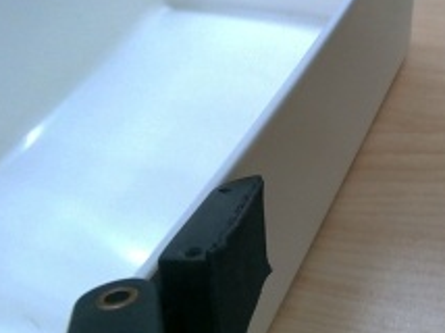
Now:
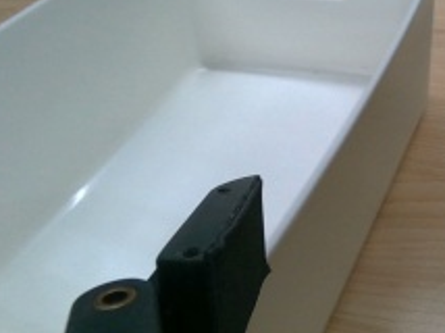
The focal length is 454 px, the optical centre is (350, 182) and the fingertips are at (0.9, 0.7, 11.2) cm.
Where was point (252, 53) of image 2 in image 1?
out of view
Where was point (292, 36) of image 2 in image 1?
out of view
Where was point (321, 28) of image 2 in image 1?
out of view
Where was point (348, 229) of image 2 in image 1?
[315, 180]
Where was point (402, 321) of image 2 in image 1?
[374, 280]
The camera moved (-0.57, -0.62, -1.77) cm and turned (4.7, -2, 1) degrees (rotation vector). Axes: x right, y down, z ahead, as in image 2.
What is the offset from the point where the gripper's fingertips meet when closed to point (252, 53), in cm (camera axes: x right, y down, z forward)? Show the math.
In image 1: out of view, so can't triangulate
Estimated depth: about 32.8 cm
Right of the camera = (x - centre x) * depth / focal length = (252 - 350) * 32.8 / 454 = -7.1 cm
Down from the camera = (y - centre y) * depth / focal length = (53 - 182) * 32.8 / 454 = -9.3 cm
Offset = (right, down, depth) - fingertips = (-7.1, -9.3, 32.8) - (0.9, 0.7, 11.2) = (-8.0, -10.0, 21.6) cm
If I closed now, would that point be between the fingertips? no
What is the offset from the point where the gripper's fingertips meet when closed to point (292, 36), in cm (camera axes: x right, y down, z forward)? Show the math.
In image 1: out of view, so can't triangulate
Estimated depth: about 30.9 cm
Right of the camera = (x - centre x) * depth / focal length = (292 - 350) * 30.9 / 454 = -3.9 cm
Down from the camera = (y - centre y) * depth / focal length = (36 - 182) * 30.9 / 454 = -9.9 cm
Offset = (right, down, depth) - fingertips = (-3.9, -9.9, 30.9) - (0.9, 0.7, 11.2) = (-4.8, -10.6, 19.7) cm
If I closed now, would that point be between the fingertips? no
